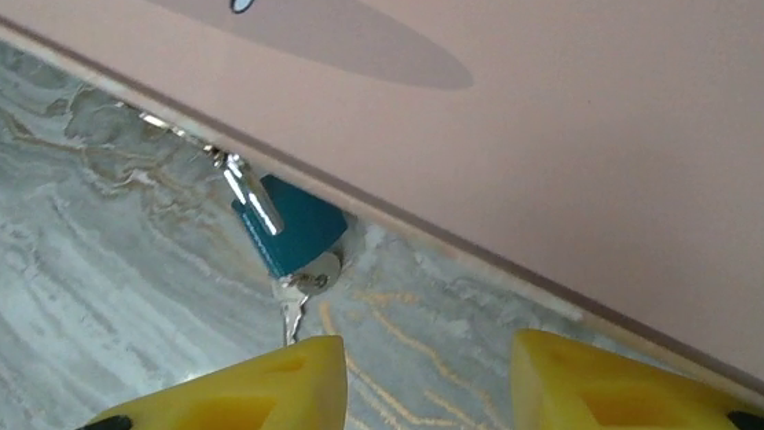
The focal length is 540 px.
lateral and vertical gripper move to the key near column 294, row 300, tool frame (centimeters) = left by 4.0; down by 3.8
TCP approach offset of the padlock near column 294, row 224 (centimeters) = 5.6
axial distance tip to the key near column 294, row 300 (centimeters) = 5.8
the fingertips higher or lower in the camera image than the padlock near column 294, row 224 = lower
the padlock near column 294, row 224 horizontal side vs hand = left
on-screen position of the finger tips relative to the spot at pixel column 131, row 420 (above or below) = above
